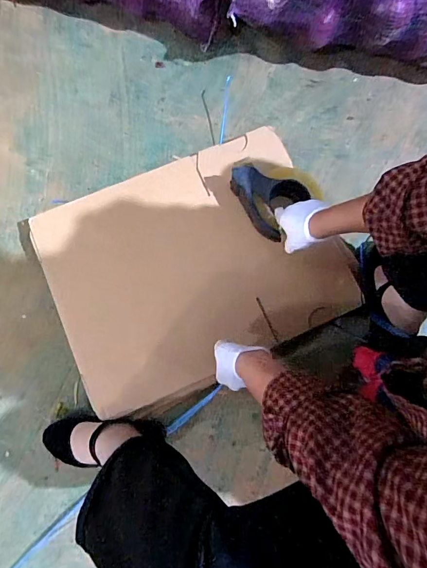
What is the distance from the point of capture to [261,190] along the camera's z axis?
0.647 meters

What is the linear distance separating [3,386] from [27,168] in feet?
1.481

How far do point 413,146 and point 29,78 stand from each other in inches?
33.75

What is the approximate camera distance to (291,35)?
75.8cm

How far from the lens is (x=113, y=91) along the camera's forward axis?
808 mm

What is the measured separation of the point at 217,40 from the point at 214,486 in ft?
3.022

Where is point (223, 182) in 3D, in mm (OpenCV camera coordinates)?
(20, -200, 710)

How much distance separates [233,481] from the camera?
25.49 inches

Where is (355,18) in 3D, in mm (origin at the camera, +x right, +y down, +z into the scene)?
(269, -505, 685)

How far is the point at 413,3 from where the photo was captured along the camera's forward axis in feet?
2.145

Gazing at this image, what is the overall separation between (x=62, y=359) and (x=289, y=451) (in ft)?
1.637

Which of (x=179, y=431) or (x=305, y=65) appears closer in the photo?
(x=179, y=431)

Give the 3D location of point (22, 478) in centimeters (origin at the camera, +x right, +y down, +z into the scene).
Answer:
(-34.4, 35.1, 65.1)

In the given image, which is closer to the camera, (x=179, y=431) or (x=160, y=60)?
(x=179, y=431)

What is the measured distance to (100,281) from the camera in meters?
0.692

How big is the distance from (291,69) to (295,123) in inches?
5.41

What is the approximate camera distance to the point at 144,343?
0.688 meters

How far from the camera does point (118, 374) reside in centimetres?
65.4

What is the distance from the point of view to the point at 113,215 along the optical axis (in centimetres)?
69.1

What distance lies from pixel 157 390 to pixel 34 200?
47.0cm
